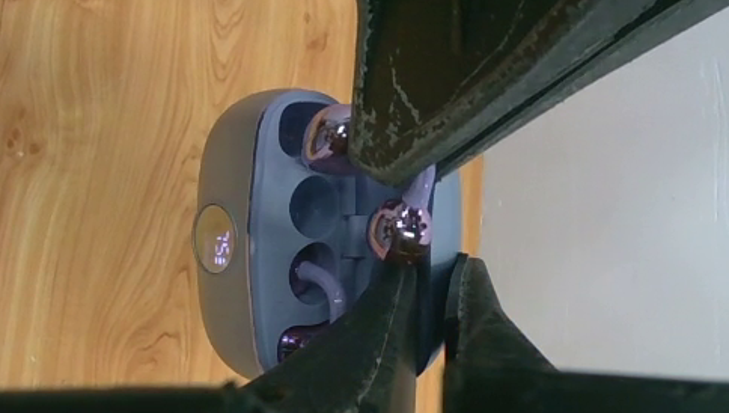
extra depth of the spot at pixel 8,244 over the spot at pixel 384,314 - 245 mm
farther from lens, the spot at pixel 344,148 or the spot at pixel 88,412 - the spot at pixel 344,148
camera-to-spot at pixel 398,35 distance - 103 mm
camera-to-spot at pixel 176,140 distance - 419 mm
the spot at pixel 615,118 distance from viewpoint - 580 mm
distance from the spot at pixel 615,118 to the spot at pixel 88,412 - 606 mm
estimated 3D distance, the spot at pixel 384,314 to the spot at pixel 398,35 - 45 mm
